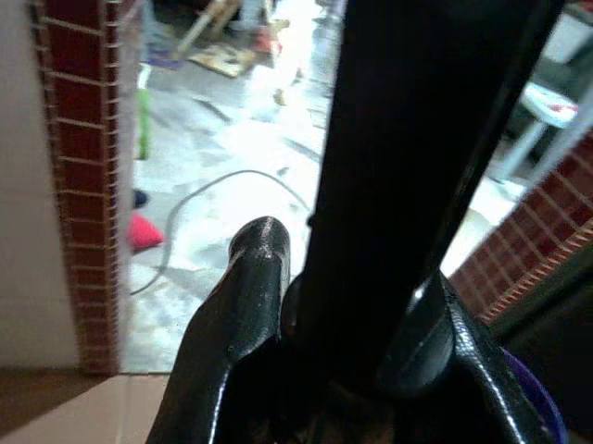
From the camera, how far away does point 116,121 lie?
424 mm

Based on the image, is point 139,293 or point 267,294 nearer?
point 267,294

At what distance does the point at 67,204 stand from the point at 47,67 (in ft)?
0.598

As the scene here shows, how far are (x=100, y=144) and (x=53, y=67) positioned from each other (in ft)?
0.293

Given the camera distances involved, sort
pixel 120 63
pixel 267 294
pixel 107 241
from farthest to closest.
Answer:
pixel 107 241 → pixel 120 63 → pixel 267 294

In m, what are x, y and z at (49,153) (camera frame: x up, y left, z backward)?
(0.078, 0.289, -0.436)

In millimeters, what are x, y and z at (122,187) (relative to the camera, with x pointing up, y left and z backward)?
(47, 247, -527)

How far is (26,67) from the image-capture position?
373 millimetres

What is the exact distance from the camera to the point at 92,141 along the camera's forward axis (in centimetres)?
43.0

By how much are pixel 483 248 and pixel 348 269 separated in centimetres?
106.3

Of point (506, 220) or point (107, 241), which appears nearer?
point (107, 241)

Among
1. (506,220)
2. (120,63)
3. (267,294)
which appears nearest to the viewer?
(267,294)

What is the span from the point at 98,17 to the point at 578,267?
0.982 m

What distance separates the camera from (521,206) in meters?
0.915

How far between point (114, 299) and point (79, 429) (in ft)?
1.085

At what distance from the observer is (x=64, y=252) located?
550 mm

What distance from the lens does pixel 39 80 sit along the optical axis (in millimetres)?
380

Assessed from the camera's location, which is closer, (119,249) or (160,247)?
(119,249)

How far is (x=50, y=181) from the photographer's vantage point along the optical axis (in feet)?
1.530

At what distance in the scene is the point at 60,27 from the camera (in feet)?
1.146

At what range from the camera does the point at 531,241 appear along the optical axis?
88.0 centimetres

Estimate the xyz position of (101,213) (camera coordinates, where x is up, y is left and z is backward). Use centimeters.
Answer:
(1.0, 26.4, -50.3)

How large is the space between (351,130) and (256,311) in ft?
0.108
